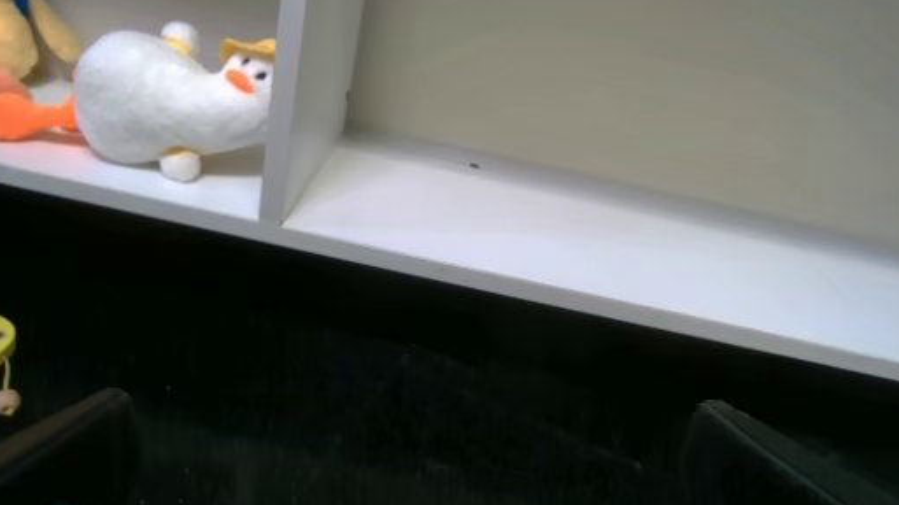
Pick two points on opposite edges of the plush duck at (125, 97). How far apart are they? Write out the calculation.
Physical size ≈ 7.5 cm
Endpoints: (115, 159), (137, 31)
Size in pixels = √((137 − 115)² + (159 − 31)²) = 130 px
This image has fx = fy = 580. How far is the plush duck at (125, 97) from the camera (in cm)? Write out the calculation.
Depth = focal length × physical size ÷ size in pixels = 580 × 7.5 ÷ 130 = 33.5 cm
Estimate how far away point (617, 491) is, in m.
0.30
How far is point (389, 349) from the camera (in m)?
0.37
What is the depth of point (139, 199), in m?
0.31
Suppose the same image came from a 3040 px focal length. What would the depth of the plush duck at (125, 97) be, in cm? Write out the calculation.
Depth = focal length × physical size ÷ size in pixels = 3040 × 7.5 ÷ 130 = 175.4 cm
